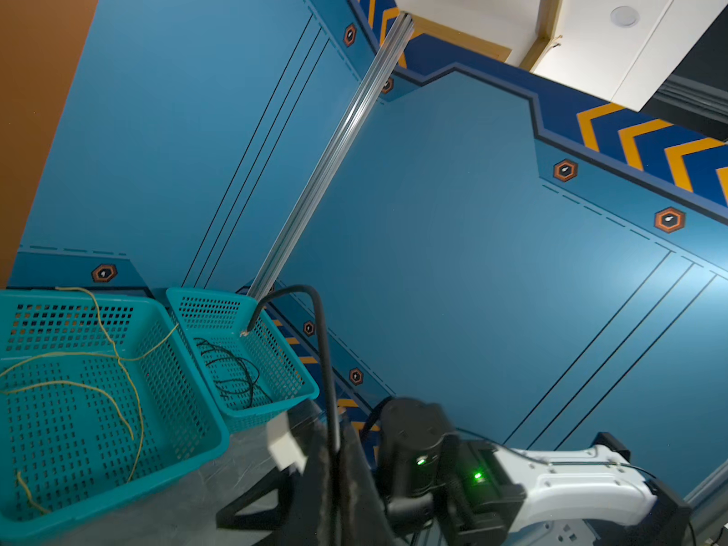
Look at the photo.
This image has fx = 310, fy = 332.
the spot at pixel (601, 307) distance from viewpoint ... 0.659 m
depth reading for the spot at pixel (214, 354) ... 0.732 m
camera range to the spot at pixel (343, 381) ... 0.879 m
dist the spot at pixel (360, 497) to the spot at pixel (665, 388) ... 0.799 m
